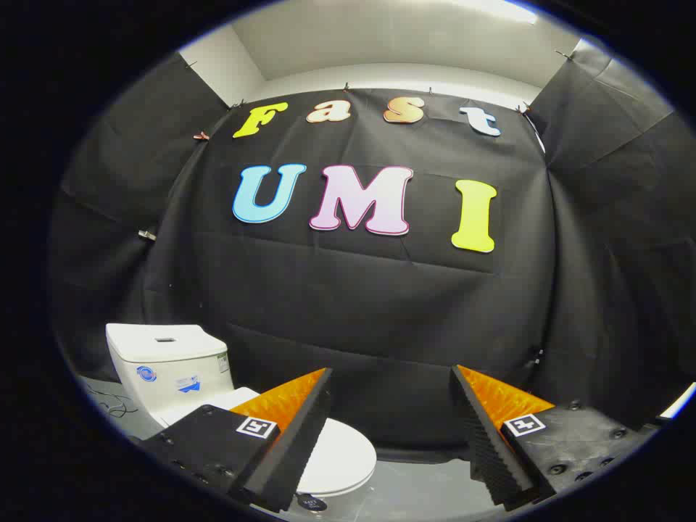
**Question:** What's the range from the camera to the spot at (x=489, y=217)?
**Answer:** Approximately 73.5 cm.

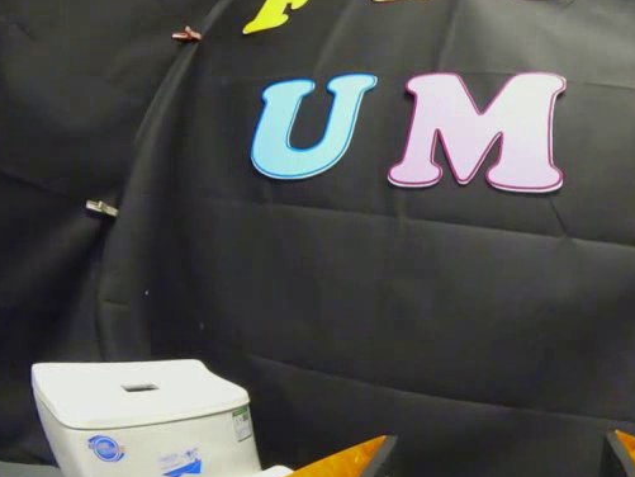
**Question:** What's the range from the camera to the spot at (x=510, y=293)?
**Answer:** Approximately 68.4 cm.

